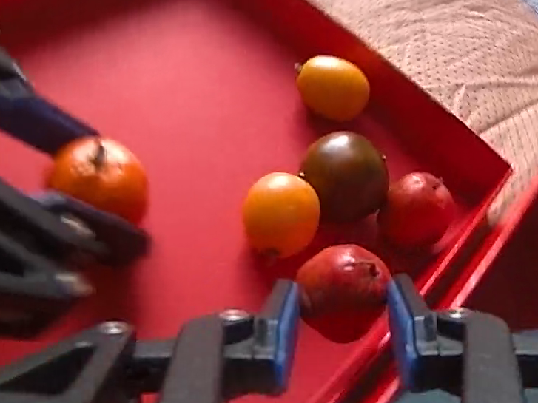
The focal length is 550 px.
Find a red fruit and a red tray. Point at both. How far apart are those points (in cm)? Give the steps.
Red fruit: pixel (419, 211), depth ≈ 24.1 cm
Red tray: pixel (172, 41), depth ≈ 28.8 cm
Difference across the image ≈ 15.4 cm
Depth difference = 28.8 - 24.1 = 4.7 cm
Straight-line distance = sqrt(difference across the image^2 + depth difference^2) = sqrt(15.4^2 + 4.7^2) = 16.1 cm
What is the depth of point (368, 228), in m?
0.253
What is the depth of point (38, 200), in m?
0.140
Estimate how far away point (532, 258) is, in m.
0.258
